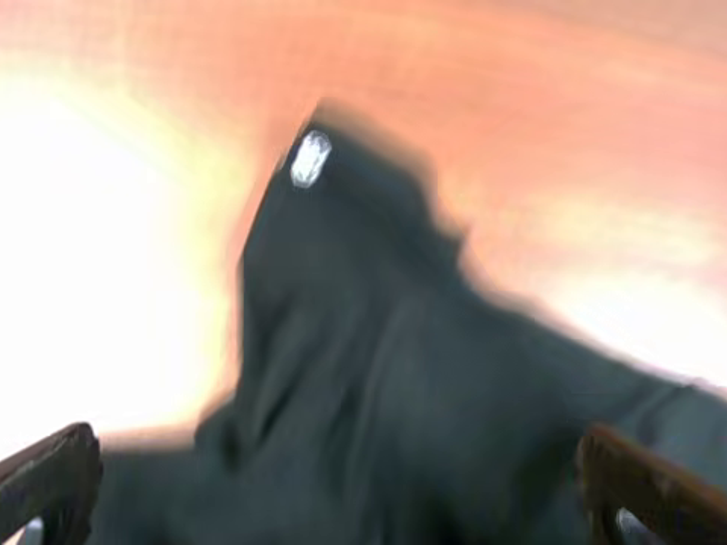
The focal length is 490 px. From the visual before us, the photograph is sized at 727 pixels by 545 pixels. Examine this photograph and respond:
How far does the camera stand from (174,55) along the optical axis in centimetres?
34.3

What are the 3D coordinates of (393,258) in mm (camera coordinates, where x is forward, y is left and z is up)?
(353, -21, 10)

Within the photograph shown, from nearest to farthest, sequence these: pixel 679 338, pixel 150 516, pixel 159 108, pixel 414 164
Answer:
pixel 150 516, pixel 159 108, pixel 414 164, pixel 679 338

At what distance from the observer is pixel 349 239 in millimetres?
346

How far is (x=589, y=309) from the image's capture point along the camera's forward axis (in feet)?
1.262

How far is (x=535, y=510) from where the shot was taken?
0.346 m

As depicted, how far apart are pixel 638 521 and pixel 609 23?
0.459m

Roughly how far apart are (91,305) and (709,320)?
466mm

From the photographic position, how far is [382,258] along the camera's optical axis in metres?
0.351

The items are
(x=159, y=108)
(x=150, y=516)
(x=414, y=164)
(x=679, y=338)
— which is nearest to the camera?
(x=150, y=516)

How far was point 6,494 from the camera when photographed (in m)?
0.067

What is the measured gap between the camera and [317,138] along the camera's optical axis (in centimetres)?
35.7

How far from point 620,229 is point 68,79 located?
0.425 m

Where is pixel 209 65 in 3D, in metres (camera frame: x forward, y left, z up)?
(0.347, 0.111, 0.148)

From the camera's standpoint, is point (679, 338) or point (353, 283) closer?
point (353, 283)

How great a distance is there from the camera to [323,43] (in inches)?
14.57

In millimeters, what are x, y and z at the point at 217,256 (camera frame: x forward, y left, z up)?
(327, 99, 11)

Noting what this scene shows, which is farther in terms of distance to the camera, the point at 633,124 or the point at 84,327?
the point at 633,124

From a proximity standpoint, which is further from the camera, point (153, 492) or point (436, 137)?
point (436, 137)

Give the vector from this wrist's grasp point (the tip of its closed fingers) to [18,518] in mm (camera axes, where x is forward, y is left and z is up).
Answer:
(-25, 46, -3)

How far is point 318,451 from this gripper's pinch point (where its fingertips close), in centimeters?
24.0

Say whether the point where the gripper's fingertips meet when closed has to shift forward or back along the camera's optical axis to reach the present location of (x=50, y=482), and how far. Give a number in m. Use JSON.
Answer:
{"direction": "back", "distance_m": 0.017}

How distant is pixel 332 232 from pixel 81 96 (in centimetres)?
19.4

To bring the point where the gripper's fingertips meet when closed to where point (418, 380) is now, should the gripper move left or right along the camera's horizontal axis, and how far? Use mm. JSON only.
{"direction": "right", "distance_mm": 43}

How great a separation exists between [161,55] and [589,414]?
0.405 metres

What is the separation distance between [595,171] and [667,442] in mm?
217

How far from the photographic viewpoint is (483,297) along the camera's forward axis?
0.365m
